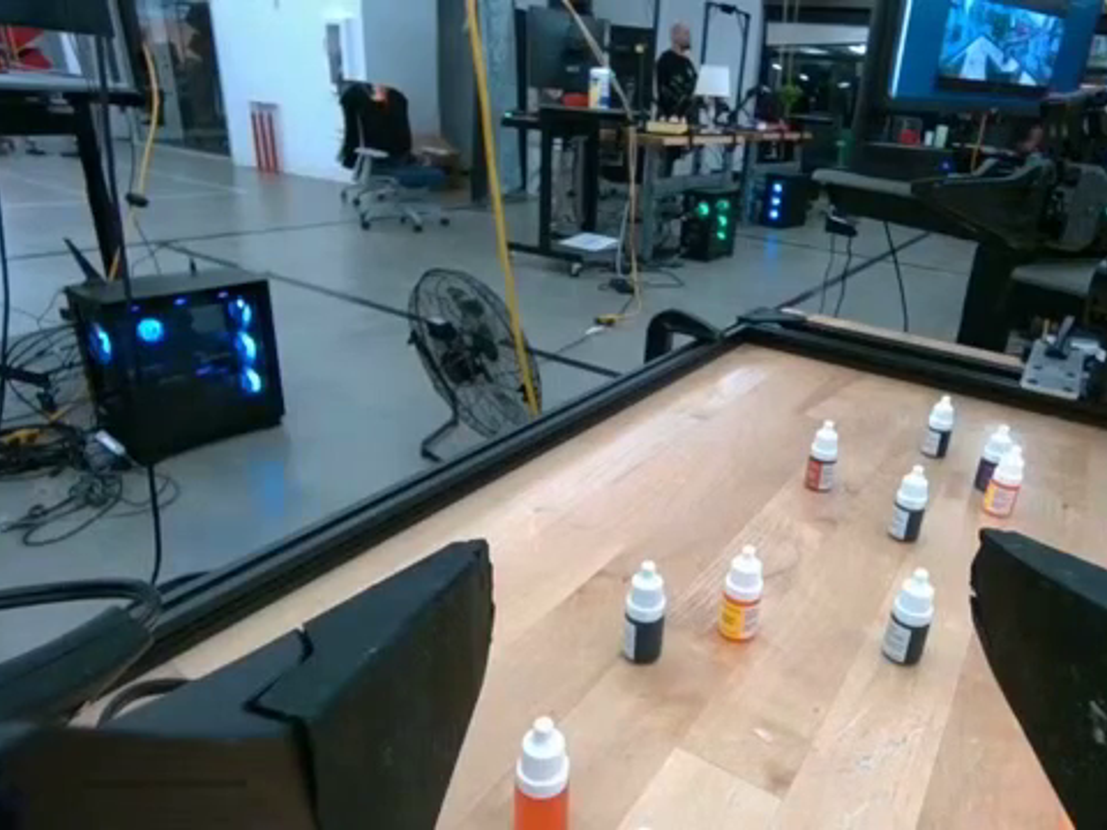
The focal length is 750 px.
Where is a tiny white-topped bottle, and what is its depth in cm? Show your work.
Location: (912, 499)
Opposite edges: (902, 541), (917, 466)
Size in pixels = √((917 − 902)² + (541 − 466)²) = 76 px
True size ≈ 4.8 cm
Distance = focal length × true size ÷ size in pixels = 750 × 4.8 ÷ 76 = 47.4 cm
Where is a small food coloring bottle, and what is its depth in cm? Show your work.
Location: (741, 584)
Opposite edges: (736, 640), (748, 544)
Size in pixels = √((748 − 736)² + (640 − 544)²) = 97 px
True size ≈ 4.8 cm
Distance = focal length × true size ÷ size in pixels = 750 × 4.8 ÷ 97 = 37.1 cm
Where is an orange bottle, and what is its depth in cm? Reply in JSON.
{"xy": [543, 771], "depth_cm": 25.2}
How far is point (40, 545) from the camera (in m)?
1.626
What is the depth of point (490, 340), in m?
2.062
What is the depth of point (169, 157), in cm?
577.3
